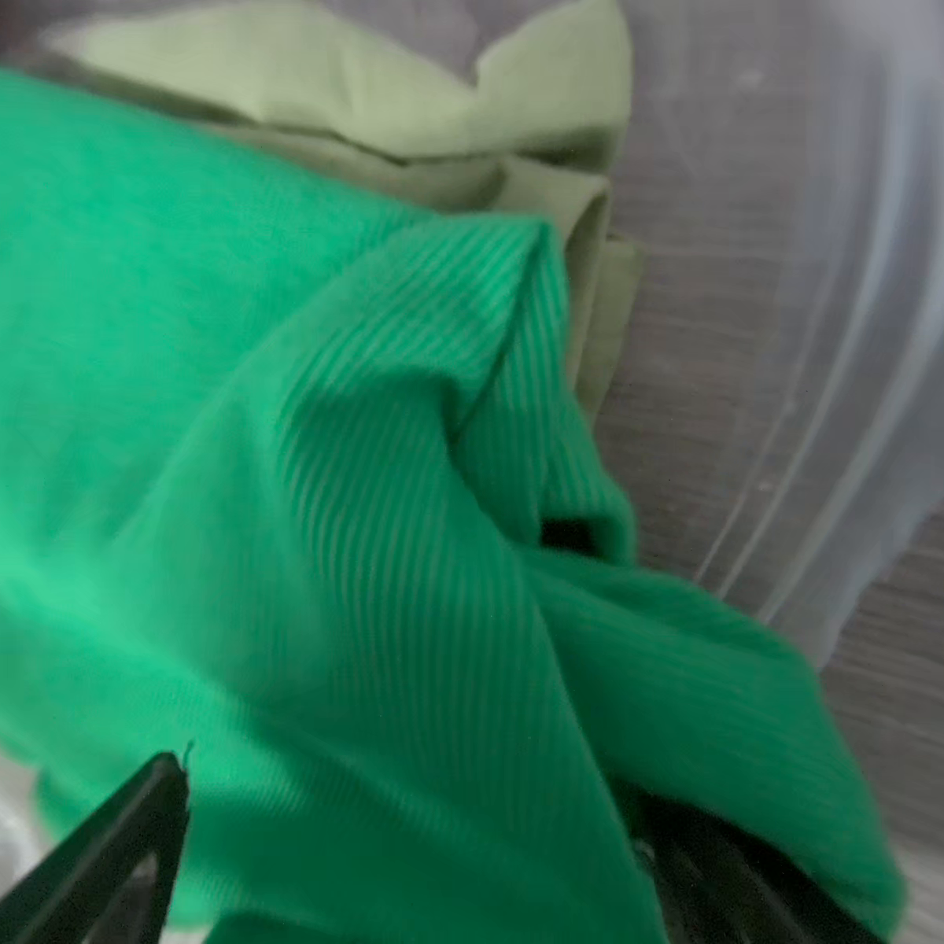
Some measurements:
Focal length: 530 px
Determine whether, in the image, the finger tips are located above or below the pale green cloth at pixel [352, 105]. below
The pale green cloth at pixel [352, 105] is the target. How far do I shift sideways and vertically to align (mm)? left by 16; up by 101
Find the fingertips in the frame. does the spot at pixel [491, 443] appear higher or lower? higher
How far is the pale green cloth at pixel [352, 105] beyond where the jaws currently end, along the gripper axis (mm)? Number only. 51
